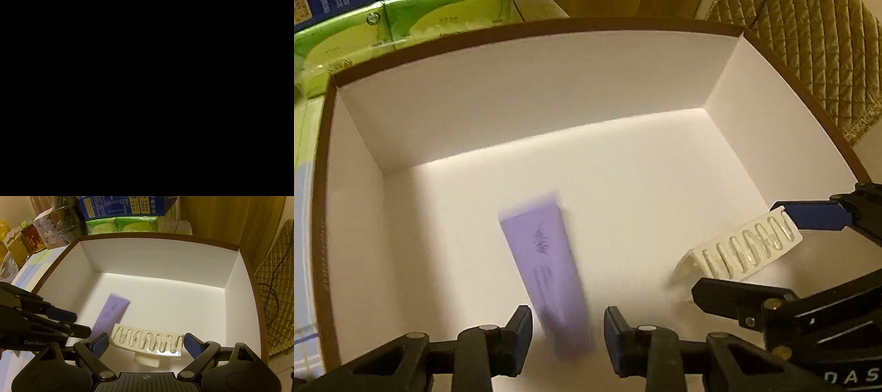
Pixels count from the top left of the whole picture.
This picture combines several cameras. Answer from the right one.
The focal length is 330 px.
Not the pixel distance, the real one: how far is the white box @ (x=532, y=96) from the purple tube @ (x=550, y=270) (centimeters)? ~13.3 cm
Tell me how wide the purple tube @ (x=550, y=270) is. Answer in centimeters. ~3.7 cm
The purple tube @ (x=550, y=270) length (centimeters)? ~11.7 cm
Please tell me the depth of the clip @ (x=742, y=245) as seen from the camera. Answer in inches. ~6.5 in
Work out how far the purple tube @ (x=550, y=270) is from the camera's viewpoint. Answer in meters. ~0.217 m
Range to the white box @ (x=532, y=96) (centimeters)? ~24.1 cm
